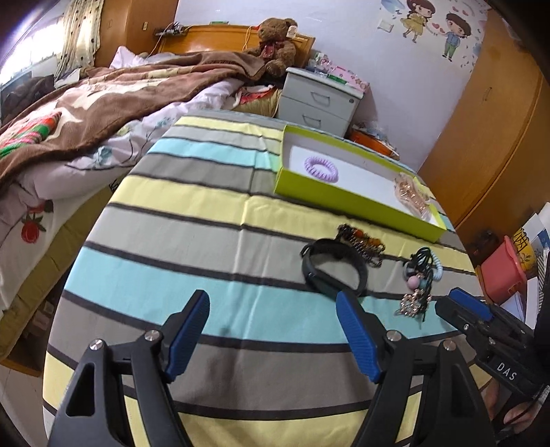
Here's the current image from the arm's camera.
How far is point (339, 359) to point (151, 165) (cm)? Round it. Say it as you would aloud. twenty-eight centimetres
Point (350, 323) or point (339, 359), which one's closer? point (350, 323)
In this picture, how far from the camera is point (364, 350) (cm)? Round it. Say it as you would aloud. seven centimetres
How far away from the viewer does point (151, 165) sit (cm)? Round it. Say it as you would aloud. twenty-two centimetres
